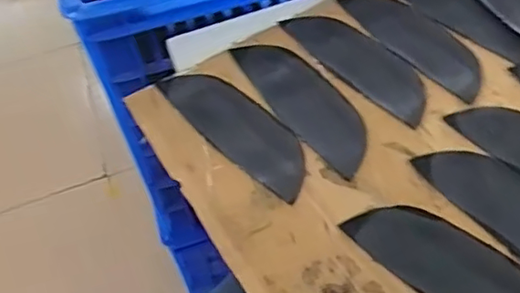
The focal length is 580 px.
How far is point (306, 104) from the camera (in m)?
0.430
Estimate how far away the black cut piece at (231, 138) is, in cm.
42.6
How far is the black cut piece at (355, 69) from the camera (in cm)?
45.7
